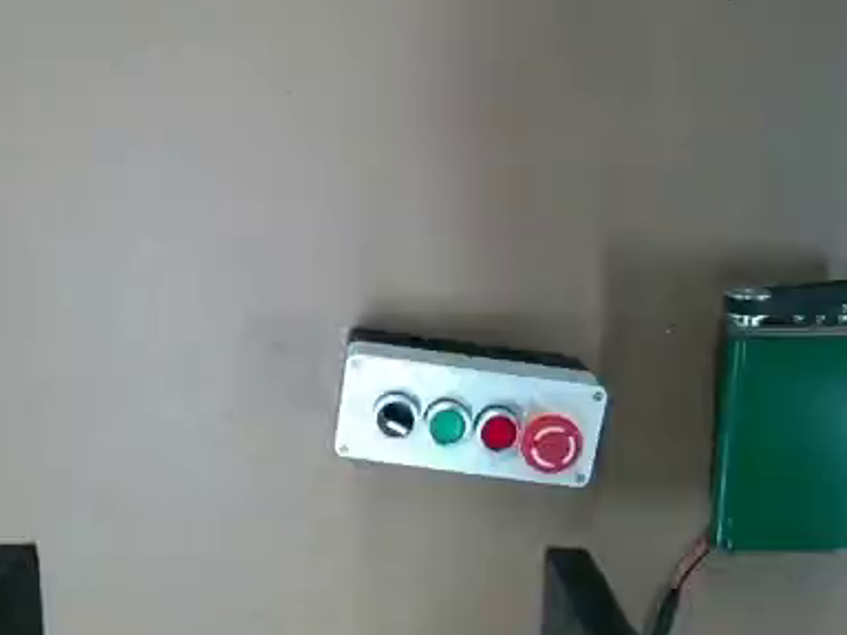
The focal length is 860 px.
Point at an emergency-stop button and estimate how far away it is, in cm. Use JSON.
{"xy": [552, 442], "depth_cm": 54.0}
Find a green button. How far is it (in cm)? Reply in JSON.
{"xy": [444, 426], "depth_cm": 54.7}
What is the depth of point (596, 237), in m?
0.599
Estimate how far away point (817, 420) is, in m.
0.561
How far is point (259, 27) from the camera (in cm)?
57.0
